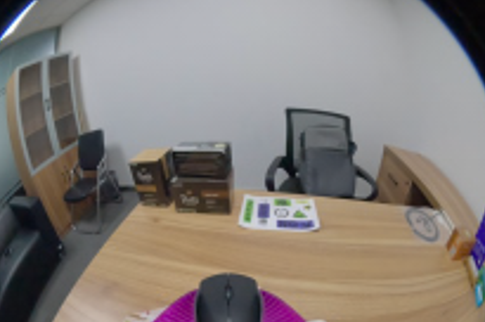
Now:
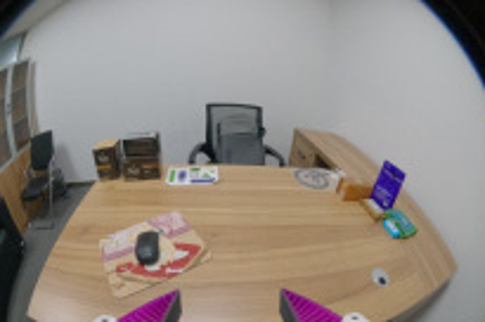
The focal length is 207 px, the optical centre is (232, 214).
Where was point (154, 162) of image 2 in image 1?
[222, 189]
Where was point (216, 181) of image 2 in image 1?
[316, 227]
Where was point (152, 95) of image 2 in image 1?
[219, 96]
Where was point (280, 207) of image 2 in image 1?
[400, 278]
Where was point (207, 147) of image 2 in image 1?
[287, 162]
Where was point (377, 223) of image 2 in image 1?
[472, 290]
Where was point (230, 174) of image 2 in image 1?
[332, 214]
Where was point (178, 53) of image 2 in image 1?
[246, 48]
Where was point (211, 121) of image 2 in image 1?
[292, 130]
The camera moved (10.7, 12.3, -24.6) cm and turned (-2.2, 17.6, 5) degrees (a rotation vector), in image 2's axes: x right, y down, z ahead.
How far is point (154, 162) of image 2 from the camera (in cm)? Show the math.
Match in image 1: (222, 189)
Lens distortion: too large to triangulate
Depth: about 70.8 cm
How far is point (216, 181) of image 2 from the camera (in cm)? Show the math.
Match in image 1: (316, 227)
Lens distortion: too large to triangulate
Depth: about 75.7 cm
